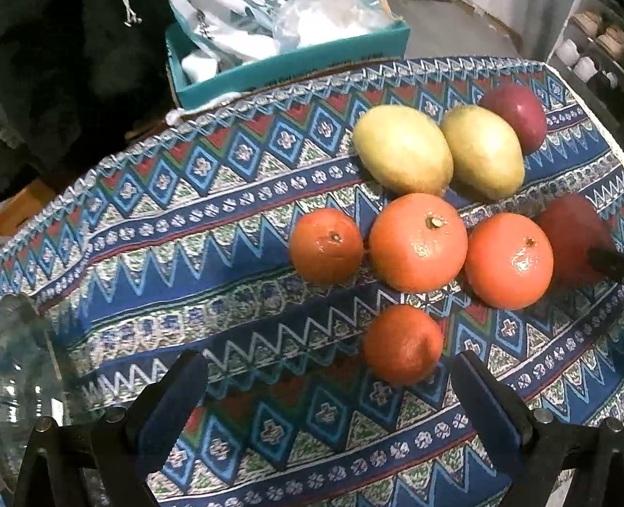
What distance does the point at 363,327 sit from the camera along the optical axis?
0.616ft

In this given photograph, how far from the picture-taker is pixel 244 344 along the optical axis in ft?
0.595

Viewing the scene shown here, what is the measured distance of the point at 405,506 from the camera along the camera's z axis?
0.421ft

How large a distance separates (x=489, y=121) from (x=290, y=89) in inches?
6.84

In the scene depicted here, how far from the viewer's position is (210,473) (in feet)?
0.452

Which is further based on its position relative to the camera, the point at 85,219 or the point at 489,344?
the point at 85,219

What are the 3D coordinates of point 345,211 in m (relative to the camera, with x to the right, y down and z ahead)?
(0.025, -0.032, 0.221)

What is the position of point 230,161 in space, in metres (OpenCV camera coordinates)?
(-0.067, -0.075, 0.230)

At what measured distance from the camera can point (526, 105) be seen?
6.87 inches

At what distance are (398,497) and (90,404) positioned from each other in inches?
9.03

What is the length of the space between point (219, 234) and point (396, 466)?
202 millimetres

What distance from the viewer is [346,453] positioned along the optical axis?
15.3cm

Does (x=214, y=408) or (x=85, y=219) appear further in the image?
(x=85, y=219)

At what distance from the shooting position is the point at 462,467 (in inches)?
5.32

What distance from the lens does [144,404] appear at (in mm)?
71

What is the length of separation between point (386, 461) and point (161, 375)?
155 millimetres

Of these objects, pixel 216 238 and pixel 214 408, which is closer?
pixel 214 408

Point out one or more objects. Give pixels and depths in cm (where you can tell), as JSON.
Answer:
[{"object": "clear glass bowl", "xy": [15, 376]}, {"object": "small orange", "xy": [402, 345], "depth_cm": 14.4}, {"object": "teal box", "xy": [290, 62], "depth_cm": 32.9}, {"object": "patterned blue cloth", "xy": [160, 241], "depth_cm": 20.4}]
